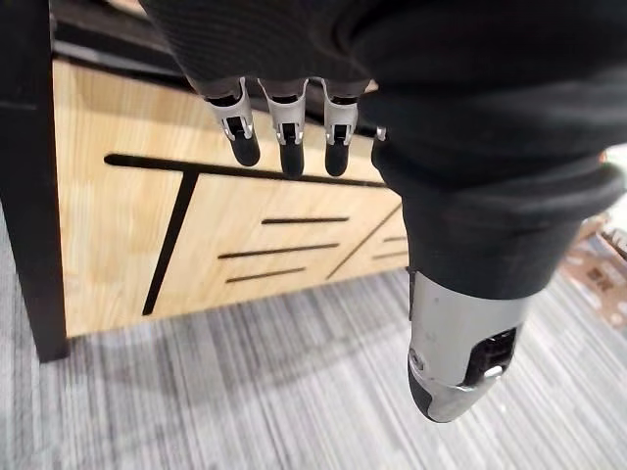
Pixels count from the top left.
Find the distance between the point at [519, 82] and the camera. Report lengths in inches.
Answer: approximately 1.9 in
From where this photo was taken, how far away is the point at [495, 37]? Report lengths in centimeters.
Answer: approximately 4.5 cm
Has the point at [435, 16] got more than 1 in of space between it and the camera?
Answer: yep
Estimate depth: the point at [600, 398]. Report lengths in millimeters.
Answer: approximately 1249 mm
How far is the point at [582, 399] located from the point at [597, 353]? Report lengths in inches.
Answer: approximately 20.4 in
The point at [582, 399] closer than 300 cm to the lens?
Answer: yep
